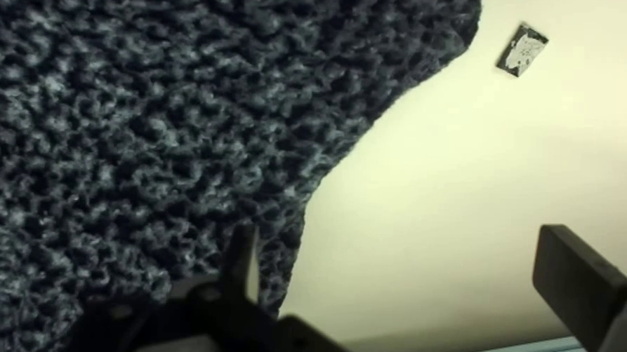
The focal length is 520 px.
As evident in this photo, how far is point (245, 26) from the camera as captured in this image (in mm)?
209

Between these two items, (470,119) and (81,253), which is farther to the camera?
(470,119)

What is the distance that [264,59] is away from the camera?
0.221 meters

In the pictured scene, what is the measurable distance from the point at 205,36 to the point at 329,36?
2.04 inches

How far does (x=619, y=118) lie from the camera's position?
322mm

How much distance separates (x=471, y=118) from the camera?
0.307 metres

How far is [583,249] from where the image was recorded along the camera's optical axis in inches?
5.44

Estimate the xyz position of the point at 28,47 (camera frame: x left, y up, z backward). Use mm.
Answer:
(123, 56, -218)

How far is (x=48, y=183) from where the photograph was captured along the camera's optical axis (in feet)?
0.785

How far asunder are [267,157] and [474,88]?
13.7cm

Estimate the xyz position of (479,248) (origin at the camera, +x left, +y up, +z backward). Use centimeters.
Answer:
(-11.5, -5.1, -36.2)

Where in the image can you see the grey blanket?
(89, 134)

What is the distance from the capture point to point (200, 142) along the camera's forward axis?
234mm

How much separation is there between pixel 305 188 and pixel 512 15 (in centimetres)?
14.7

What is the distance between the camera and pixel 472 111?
0.999ft

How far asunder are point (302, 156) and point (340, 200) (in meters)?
0.100

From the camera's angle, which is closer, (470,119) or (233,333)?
(233,333)

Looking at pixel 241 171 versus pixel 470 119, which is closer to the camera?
pixel 241 171
